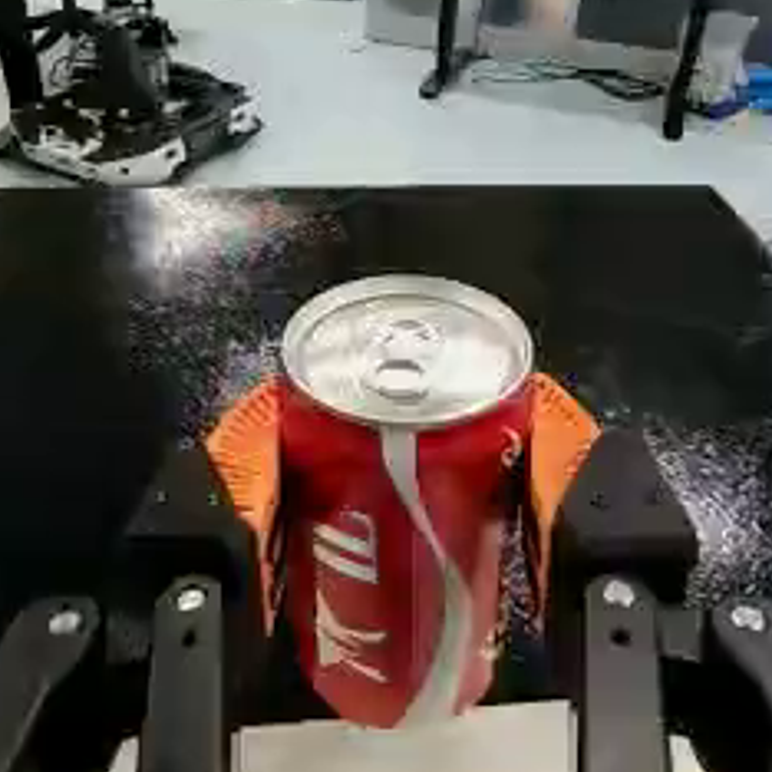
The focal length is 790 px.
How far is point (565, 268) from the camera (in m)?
0.44
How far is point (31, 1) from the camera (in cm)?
378.0
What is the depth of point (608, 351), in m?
0.38
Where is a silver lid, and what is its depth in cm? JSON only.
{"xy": [400, 348], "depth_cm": 17.0}
